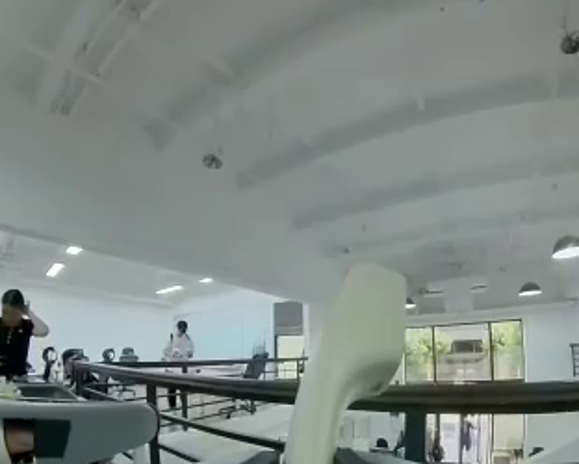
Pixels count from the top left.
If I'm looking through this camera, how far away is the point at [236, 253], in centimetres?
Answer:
About 458.4 cm.
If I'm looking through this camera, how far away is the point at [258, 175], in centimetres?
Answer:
About 435.9 cm.
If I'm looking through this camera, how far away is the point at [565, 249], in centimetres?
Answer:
About 272.0 cm.
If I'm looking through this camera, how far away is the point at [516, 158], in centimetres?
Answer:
About 335.4 cm.
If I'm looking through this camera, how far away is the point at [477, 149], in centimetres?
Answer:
About 342.8 cm.
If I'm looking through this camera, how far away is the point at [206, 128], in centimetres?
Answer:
About 339.1 cm.
